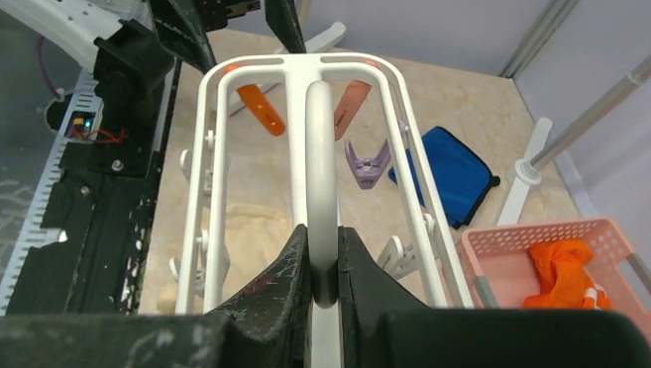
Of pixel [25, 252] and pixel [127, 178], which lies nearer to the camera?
Pixel [25, 252]
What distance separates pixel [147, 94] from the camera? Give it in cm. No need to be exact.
53 centimeters
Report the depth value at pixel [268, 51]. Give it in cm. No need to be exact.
79 centimeters
